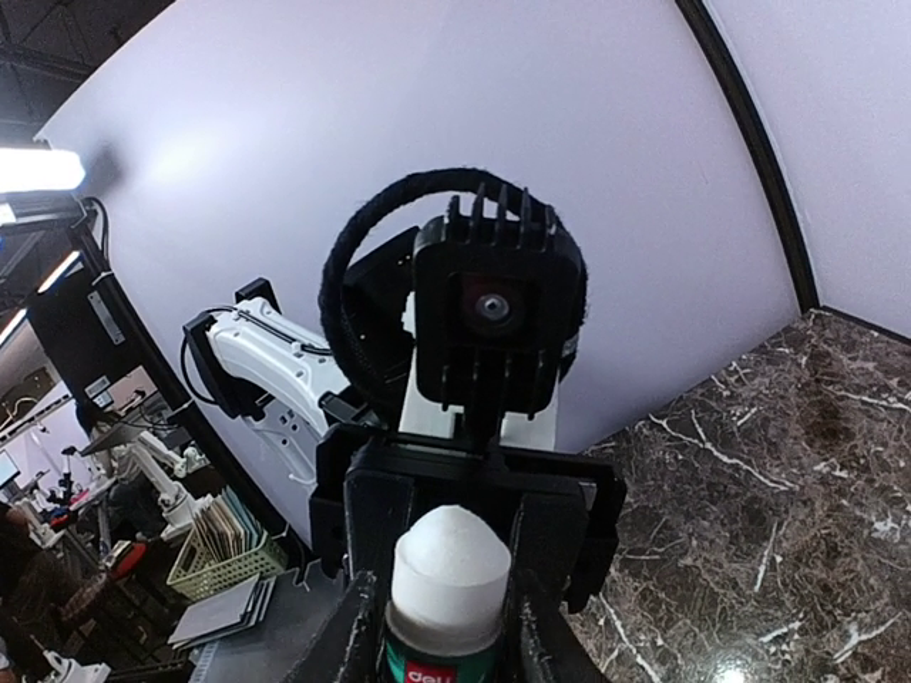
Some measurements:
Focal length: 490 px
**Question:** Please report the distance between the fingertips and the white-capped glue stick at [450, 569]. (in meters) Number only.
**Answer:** 0.022

